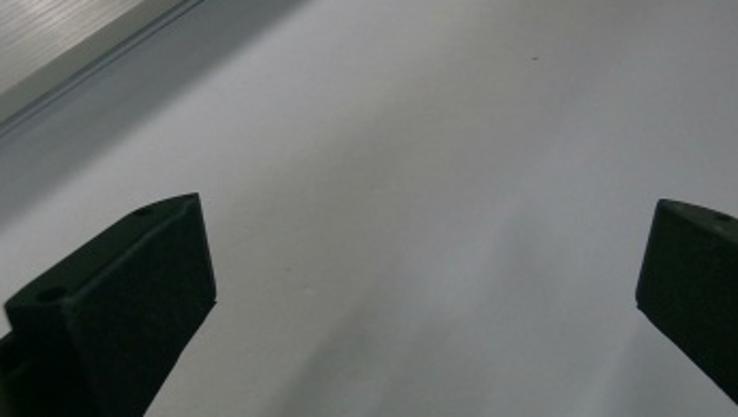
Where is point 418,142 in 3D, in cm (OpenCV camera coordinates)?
(1.8, -2.4, 17.3)

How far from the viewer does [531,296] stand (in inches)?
5.41

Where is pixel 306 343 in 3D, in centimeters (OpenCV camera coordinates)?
(-1.8, 4.0, 13.7)

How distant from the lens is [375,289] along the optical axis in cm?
14.4

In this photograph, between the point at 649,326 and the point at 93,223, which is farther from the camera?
the point at 93,223

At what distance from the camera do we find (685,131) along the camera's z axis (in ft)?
0.537

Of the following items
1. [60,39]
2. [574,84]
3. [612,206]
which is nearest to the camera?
[612,206]

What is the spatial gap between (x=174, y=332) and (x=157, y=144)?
0.122 meters

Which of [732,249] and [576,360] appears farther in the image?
[576,360]

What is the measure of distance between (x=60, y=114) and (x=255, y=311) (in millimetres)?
127

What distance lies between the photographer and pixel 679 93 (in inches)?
6.82

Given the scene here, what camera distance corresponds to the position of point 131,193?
17.3 centimetres

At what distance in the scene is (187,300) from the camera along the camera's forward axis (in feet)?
0.288

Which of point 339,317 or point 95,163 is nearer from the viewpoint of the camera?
point 339,317

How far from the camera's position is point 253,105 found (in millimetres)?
190

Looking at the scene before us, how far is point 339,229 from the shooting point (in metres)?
0.156

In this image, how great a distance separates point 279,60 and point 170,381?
133 millimetres

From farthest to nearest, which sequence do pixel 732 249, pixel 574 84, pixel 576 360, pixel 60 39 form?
pixel 60 39
pixel 574 84
pixel 576 360
pixel 732 249

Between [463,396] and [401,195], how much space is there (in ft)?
0.225

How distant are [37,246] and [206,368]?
0.264 ft

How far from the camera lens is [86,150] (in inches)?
7.35

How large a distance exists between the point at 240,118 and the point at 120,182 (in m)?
0.050

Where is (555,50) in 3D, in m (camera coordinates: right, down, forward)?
(0.077, -0.066, 0.191)
